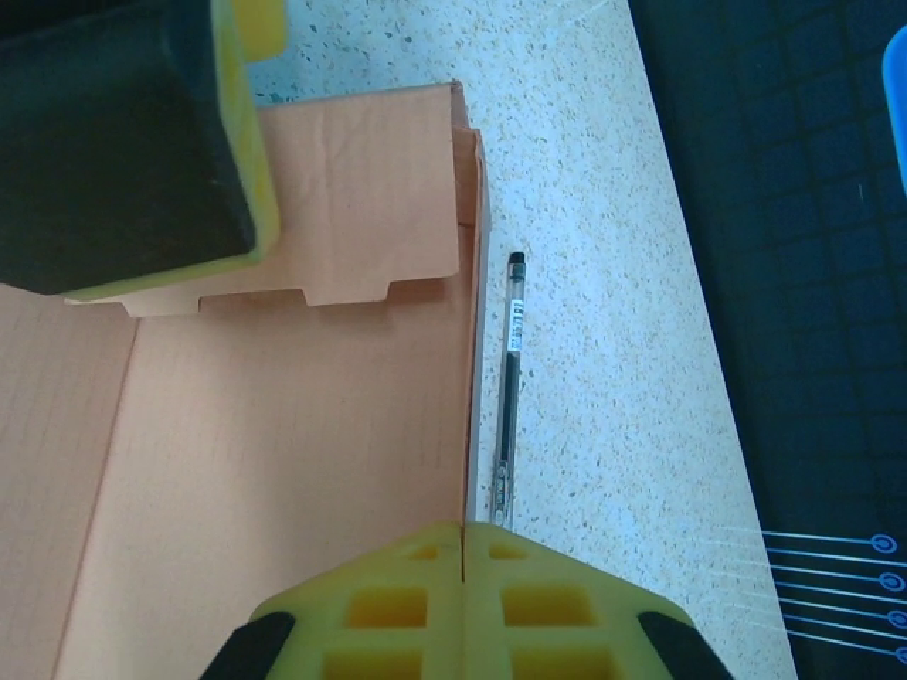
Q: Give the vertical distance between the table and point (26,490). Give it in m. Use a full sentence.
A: Point (26,490) is 0.019 m above the table.
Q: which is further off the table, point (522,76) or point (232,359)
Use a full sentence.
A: Of point (522,76) and point (232,359), point (232,359) is higher.
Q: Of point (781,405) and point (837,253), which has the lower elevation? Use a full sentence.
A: The one that's lower is point (781,405).
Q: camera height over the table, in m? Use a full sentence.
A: The lens's height over the table is 0.177 m.
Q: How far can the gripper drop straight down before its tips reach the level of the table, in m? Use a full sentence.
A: The fingertips are 0.108 m off the table.
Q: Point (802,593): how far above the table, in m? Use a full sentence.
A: Point (802,593) is 0.015 m above the table.
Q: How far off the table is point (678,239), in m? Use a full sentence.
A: Relative to the table, the height of point (678,239) is 0.000 m.
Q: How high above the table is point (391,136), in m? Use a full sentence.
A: Measured up from the table, point (391,136) is at 0.093 m.
